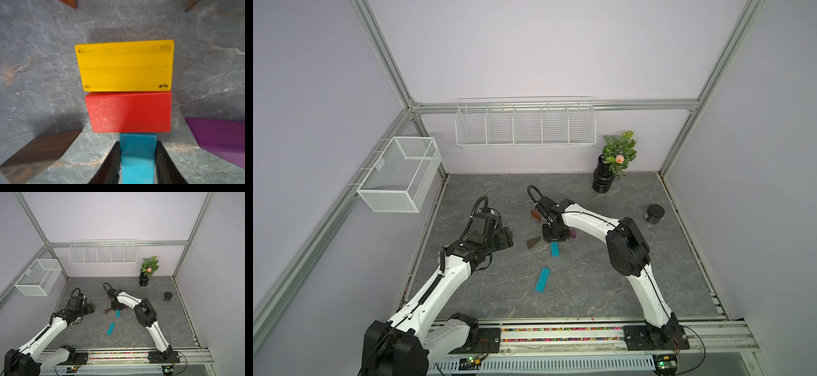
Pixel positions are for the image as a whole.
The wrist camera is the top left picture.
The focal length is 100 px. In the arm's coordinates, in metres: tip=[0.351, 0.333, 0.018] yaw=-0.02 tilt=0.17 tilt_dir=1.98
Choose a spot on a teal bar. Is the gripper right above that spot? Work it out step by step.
Teal bar: pixel (138, 153)
Spot straight below the gripper: (137, 148)
Gap right in the picture ≈ 0.001 m
Gap up in the picture ≈ 0.004 m
Picture right, in the arm's axes = (cos(yaw), sin(yaw)) = (cos(-0.02), sin(-0.02)) = (1.000, -0.020)
Picture up, in the arm's axes = (-sin(yaw), cos(yaw)) = (0.020, 1.000)
Move = gap right · picture right + gap up · picture up = 0.001 · (1.000, -0.020) + 0.004 · (0.020, 1.000) = (0.001, 0.004) m
Target = tip + move = (0.351, 0.333) + (0.001, 0.004) = (0.352, 0.337) m
Distance to move = √(0.001² + 0.004²) = 0.004 m
Lined up (within 0.02 m)? 0.004 < 0.02, so yes
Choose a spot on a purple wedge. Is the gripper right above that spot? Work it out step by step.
Purple wedge: pixel (237, 146)
Spot straight below the gripper: (137, 148)
Gap right in the picture ≈ 0.063 m
Gap up in the picture ≈ 0.026 m
Picture right, in the arm's axes = (cos(yaw), sin(yaw)) = (cos(-0.02), sin(-0.02)) = (1.000, -0.020)
Picture up, in the arm's axes = (-sin(yaw), cos(yaw)) = (0.020, 1.000)
Move = gap right · picture right + gap up · picture up = 0.063 · (1.000, -0.020) + 0.026 · (0.020, 1.000) = (0.064, 0.025) m
Target = tip + move = (0.351, 0.333) + (0.064, 0.025) = (0.415, 0.358) m
Distance to move = √(0.064² + 0.025²) = 0.069 m
Lined up (within 0.02 m)? 0.069 ≥ 0.02, so no
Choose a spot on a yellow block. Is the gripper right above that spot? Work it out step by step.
Yellow block: pixel (125, 66)
Spot straight below the gripper: (137, 148)
Gap right in the picture ≈ -0.007 m
Gap up in the picture ≈ 0.070 m
Picture right, in the arm's axes = (cos(yaw), sin(yaw)) = (cos(-0.02), sin(-0.02)) = (1.000, -0.020)
Picture up, in the arm's axes = (-sin(yaw), cos(yaw)) = (0.020, 1.000)
Move = gap right · picture right + gap up · picture up = -0.007 · (1.000, -0.020) + 0.070 · (0.020, 1.000) = (-0.006, 0.070) m
Target = tip + move = (0.351, 0.333) + (-0.006, 0.070) = (0.345, 0.403) m
Distance to move = √((-0.006)² + 0.070²) = 0.070 m
Lined up (within 0.02 m)? 0.070 ≥ 0.02, so no
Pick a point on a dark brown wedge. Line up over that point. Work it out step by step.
Dark brown wedge: pixel (37, 153)
Spot straight below the gripper: (137, 148)
Gap right in the picture ≈ -0.083 m
Gap up in the picture ≈ 0.003 m
Picture right, in the arm's axes = (cos(yaw), sin(yaw)) = (cos(-0.02), sin(-0.02)) = (1.000, -0.020)
Picture up, in the arm's axes = (-sin(yaw), cos(yaw)) = (0.020, 1.000)
Move = gap right · picture right + gap up · picture up = -0.083 · (1.000, -0.020) + 0.003 · (0.020, 1.000) = (-0.083, 0.005) m
Target = tip + move = (0.351, 0.333) + (-0.083, 0.005) = (0.268, 0.338) m
Distance to move = √((-0.083)² + 0.005²) = 0.083 m
Lined up to begin with (within 0.02 m)? 0.083 ≥ 0.02, so no
